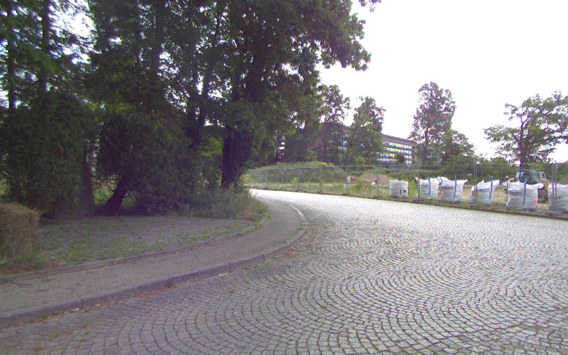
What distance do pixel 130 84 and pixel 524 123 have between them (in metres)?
80.6

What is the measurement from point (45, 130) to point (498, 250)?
1049 centimetres

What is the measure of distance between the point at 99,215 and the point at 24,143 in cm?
325

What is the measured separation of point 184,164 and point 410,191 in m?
15.9

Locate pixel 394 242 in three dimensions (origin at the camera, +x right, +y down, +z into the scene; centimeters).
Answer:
(246, 139, 854)

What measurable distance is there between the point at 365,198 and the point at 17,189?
55.2 ft

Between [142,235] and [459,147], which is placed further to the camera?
[459,147]

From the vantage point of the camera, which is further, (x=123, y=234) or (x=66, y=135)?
(x=66, y=135)

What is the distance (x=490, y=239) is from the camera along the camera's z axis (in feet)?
29.6

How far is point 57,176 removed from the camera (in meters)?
9.28

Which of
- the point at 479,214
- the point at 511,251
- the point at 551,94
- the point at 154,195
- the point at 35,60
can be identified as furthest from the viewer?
the point at 551,94

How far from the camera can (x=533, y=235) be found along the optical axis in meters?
9.64

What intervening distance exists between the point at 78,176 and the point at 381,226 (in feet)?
30.6

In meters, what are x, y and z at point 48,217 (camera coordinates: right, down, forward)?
(-6.33, 1.04, 10.15)

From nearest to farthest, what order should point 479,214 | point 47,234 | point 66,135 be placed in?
point 47,234, point 66,135, point 479,214

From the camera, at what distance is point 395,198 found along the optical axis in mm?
21738

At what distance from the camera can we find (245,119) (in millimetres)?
15501

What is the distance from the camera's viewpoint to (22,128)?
870cm

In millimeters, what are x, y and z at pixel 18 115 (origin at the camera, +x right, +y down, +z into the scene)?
(-6372, -1434, 9046)

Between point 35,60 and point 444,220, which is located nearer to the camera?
point 35,60

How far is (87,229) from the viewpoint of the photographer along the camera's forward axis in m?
8.59

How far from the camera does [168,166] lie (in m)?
12.4

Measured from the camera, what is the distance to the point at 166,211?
40.9 ft
